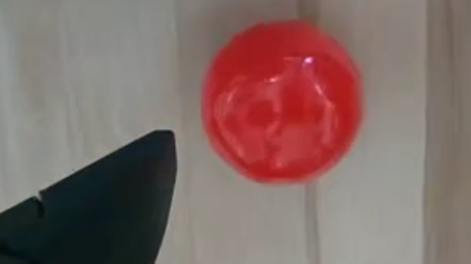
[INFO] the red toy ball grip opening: 0.05 metres
